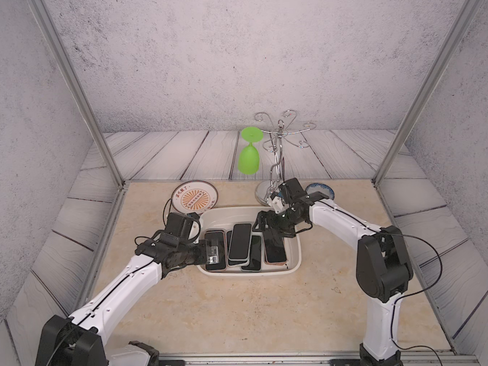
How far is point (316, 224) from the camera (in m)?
0.687
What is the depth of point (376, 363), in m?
0.639
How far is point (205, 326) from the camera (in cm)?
83.9
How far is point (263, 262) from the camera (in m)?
0.969
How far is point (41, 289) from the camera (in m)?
0.769
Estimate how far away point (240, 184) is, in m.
1.232
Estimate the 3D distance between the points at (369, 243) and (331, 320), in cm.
42.9
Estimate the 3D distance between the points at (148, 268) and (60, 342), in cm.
18.2
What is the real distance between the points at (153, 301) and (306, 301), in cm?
50.1
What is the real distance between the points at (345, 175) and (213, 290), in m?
0.801
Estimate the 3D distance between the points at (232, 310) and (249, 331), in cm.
8.2
